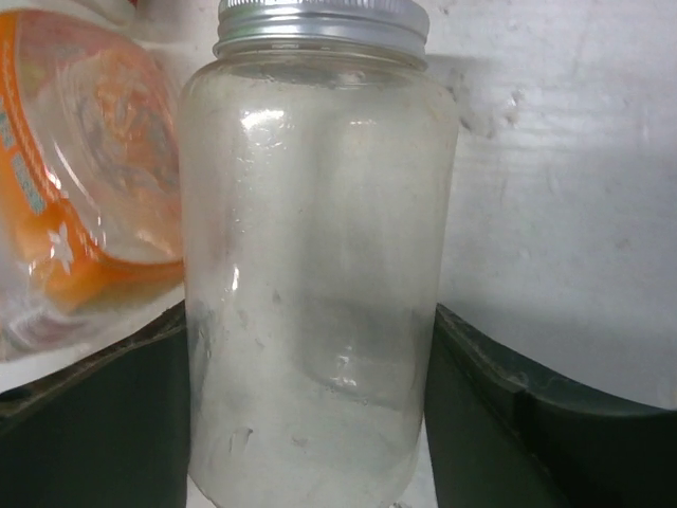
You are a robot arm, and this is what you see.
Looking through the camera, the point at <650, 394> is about 13 cm away.
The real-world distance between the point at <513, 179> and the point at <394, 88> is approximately 6 cm.
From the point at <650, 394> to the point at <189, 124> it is 14 cm.
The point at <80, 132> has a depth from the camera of 15 cm.
